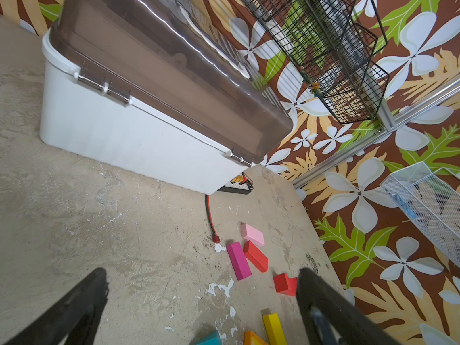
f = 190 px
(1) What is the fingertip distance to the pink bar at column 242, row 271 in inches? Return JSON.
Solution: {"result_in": 11.9}
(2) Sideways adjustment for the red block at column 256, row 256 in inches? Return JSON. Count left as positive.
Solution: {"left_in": -4.6}
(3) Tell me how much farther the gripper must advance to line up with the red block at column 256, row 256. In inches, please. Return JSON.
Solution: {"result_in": 8.8}
